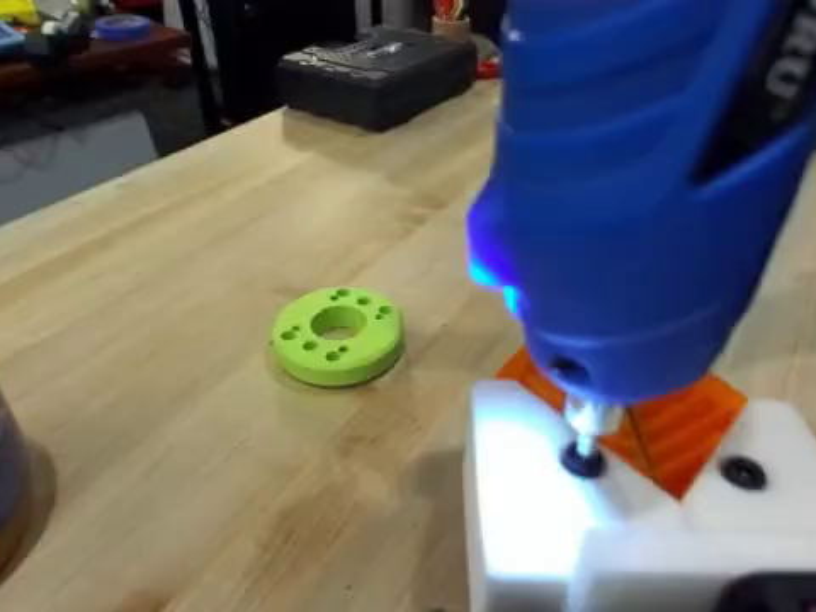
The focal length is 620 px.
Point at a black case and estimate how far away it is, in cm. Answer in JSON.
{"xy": [368, 84], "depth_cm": 70.8}
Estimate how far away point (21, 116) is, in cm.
131.7
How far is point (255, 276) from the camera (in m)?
0.500
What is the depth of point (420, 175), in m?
0.650
